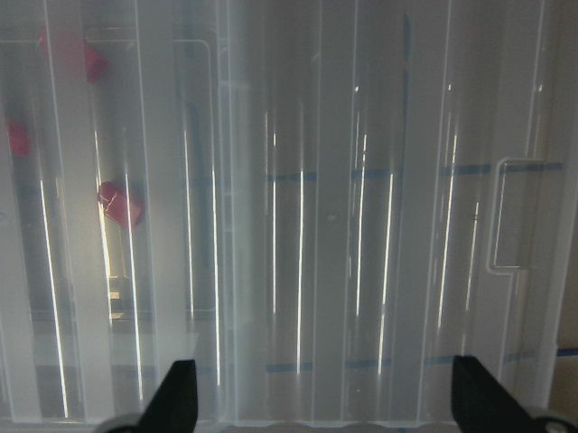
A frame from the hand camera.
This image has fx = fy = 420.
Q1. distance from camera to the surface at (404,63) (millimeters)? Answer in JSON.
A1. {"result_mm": 457}

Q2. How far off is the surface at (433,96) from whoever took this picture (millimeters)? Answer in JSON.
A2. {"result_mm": 464}

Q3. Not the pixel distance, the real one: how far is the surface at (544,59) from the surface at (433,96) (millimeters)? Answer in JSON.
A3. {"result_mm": 126}

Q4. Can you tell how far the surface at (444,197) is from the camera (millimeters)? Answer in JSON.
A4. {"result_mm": 487}

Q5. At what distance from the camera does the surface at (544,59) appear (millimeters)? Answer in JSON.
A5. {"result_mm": 458}

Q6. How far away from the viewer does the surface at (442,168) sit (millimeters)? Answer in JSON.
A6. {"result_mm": 480}

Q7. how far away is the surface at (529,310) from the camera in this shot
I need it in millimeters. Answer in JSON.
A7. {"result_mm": 517}

